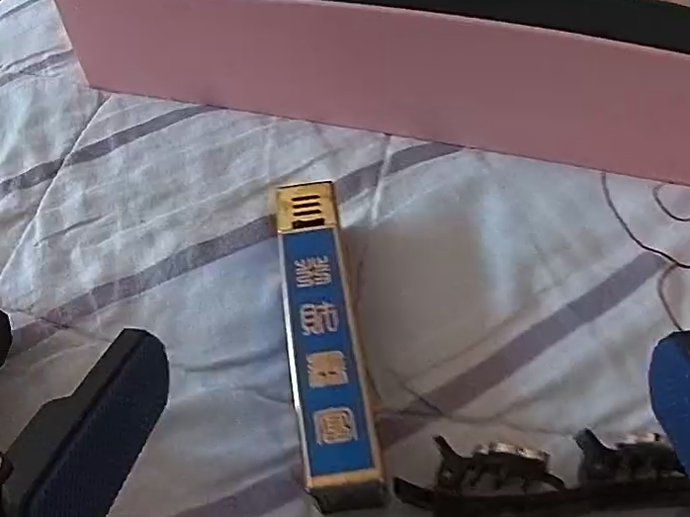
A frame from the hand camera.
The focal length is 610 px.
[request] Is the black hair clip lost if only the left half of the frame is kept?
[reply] yes
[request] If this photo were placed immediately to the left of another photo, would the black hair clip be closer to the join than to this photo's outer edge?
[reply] yes
